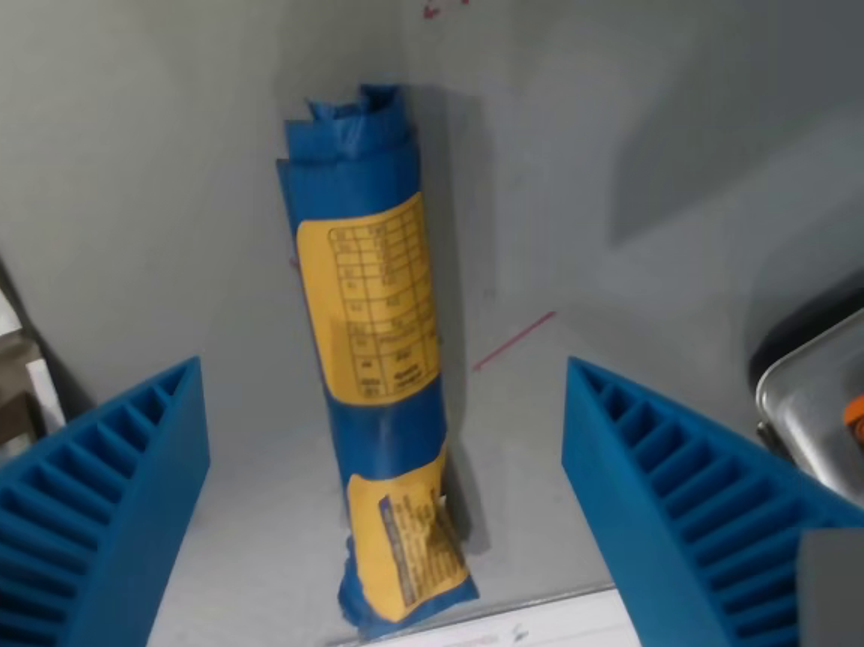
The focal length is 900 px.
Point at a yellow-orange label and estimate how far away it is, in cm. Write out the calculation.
Pixel: (366, 270)
Opposite edges: (358, 218), (389, 402)
Size in the image = sqrt((389 - 358)^2 + (402 - 218)^2) = 187 px
Actual size: about 4.8 cm
Depth = focal length * actual size / size in the image = 900 * 4.8 / 187 = 23.1 cm
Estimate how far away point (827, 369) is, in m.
0.24
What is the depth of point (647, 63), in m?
0.23
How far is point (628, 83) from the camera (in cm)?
23.3
